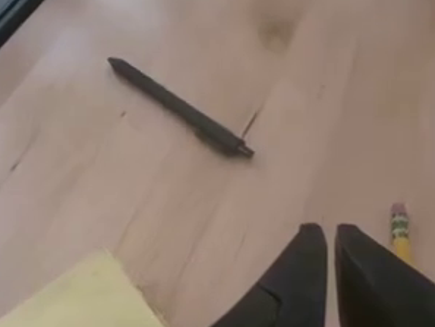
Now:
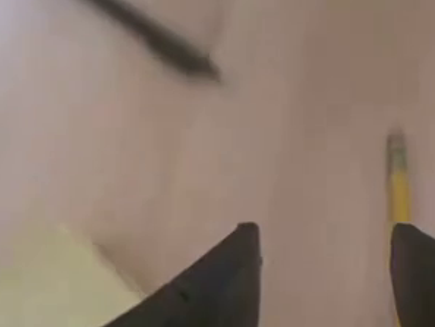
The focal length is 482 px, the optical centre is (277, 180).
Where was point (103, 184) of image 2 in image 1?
[145, 238]
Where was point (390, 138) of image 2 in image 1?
[394, 208]
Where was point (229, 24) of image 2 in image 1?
[263, 120]
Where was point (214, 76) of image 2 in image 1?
[248, 158]
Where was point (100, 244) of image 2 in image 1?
[136, 287]
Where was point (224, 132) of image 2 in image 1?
[252, 201]
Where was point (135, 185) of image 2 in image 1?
[172, 240]
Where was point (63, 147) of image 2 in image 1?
[117, 207]
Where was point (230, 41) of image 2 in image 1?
[263, 133]
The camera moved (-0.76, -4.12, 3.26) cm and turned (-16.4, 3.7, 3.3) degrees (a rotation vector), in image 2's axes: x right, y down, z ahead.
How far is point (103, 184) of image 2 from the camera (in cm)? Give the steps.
Match in image 1: (145, 238)
Lens distortion: small
With the camera's turn undone = (145, 238) rotated by (16.4, -3.7, -3.3) degrees = (110, 107)
Disparity in y = 107 − 184 = -77 px
Pixels from centre = 107 − 180 = -73 px
Depth = (focal length × move down − pixels from centre × move ahead) / disparity = (482 × (-4.12) − (-73) × 3.26) / (-77) = (-1985.84 − (-237.98)) / (-77) = -1747.86 / (-77) = 22.7 cm
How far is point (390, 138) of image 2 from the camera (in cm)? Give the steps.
Match in image 1: (394, 208)
Lens distortion: small
With the camera's turn undone = (394, 208) rotated by (16.4, -3.7, -3.3) degrees = (361, 63)
Disparity in y = 63 − 138 = -75 px
Pixels from centre = 63 − 180 = -117 px
Depth = (focal length × move down − pixels from centre × move ahead) / disparity = (482 × (-4.12) − (-117) × 3.26) / (-75) = (-1985.84 − (-381.42)) / (-75) = -1604.42 / (-75) = 21.4 cm
